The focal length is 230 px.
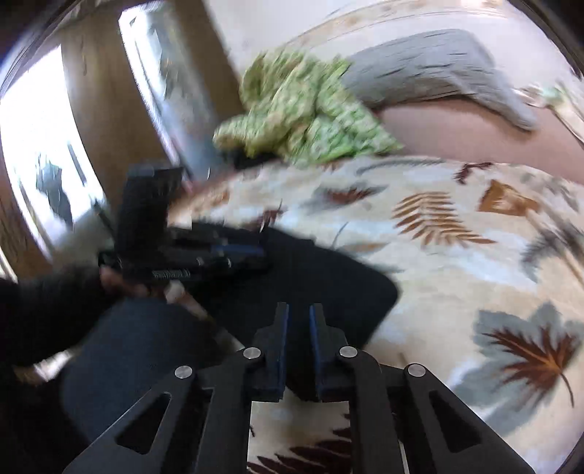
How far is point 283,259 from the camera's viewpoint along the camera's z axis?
0.860 ft

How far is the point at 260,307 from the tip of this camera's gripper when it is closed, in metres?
0.098

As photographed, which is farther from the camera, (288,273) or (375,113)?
(375,113)

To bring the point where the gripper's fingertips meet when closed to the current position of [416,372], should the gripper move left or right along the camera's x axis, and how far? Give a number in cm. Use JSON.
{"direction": "right", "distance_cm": 4.1}

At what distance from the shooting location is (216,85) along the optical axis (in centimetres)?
100.7

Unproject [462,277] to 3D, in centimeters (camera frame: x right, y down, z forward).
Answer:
(17.2, 2.7, 18.6)

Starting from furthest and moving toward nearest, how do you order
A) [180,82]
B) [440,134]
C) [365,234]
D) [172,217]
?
[180,82] → [172,217] → [440,134] → [365,234]

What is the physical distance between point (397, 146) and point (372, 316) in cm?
48.6

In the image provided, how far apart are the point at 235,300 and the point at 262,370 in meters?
0.175

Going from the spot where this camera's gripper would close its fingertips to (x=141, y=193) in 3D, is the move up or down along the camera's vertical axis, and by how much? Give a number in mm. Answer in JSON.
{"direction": "up", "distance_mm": 84}

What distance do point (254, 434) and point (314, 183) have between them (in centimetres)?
47.1

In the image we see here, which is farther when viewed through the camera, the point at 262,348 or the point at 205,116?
the point at 205,116

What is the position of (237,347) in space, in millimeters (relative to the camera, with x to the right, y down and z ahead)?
(-61, 98, 208)

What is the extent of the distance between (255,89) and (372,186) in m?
0.575

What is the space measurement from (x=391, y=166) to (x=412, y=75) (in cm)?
26.6

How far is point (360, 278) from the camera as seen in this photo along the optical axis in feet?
0.668

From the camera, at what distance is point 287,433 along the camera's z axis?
0.129 m

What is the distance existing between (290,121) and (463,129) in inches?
18.45

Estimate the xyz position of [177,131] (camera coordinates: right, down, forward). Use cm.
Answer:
(-65.4, -65.4, 97.7)

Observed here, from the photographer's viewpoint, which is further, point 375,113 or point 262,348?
point 375,113

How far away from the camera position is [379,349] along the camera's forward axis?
0.166 metres

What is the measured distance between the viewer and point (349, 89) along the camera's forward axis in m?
0.529

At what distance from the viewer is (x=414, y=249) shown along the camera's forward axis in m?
0.243

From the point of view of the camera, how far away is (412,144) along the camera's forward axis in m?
0.508

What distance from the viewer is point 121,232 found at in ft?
0.508

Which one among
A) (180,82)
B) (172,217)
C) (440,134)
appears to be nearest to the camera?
(440,134)

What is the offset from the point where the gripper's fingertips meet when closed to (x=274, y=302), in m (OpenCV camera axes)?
(-0.023, 0.014, 0.086)
